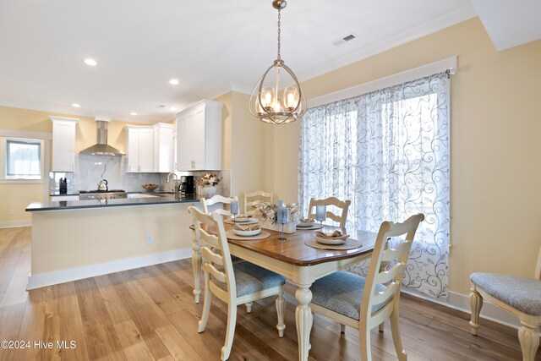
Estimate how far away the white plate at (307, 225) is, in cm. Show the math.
Endpoints: (296, 225), (319, 225)
Physical span ≈ 21.3 cm
Span in the image = 319 − 296 = 23 px
Focal length ≈ 260 px
Distance from the camera = focal length × physical span ÷ span in the image = 260 × 21.3 ÷ 23 = 240.8 cm
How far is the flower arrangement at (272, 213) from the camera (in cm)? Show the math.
Endpoints: (254, 213), (299, 213)
Physical span ≈ 36.4 cm
Span in the image = 299 − 254 = 45 px
Distance from the camera = focal length × physical span ÷ span in the image = 260 × 36.4 ÷ 45 = 210.3 cm
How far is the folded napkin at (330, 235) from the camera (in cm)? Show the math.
Endpoints: (315, 233), (348, 235)
Physical span ≈ 23.3 cm
Span in the image = √((348 − 315)² + (235 − 233)²) = 33 px
Distance from the camera = focal length × physical span ÷ span in the image = 260 × 23.3 ÷ 33 = 183.6 cm
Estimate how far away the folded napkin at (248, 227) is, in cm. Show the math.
Endpoints: (233, 226), (260, 227)
Physical span ≈ 22.9 cm
Span in the image = √((260 − 233)² + (227 − 226)²) = 27 px
Distance from the camera = focal length × physical span ÷ span in the image = 260 × 22.9 ÷ 27 = 220.5 cm
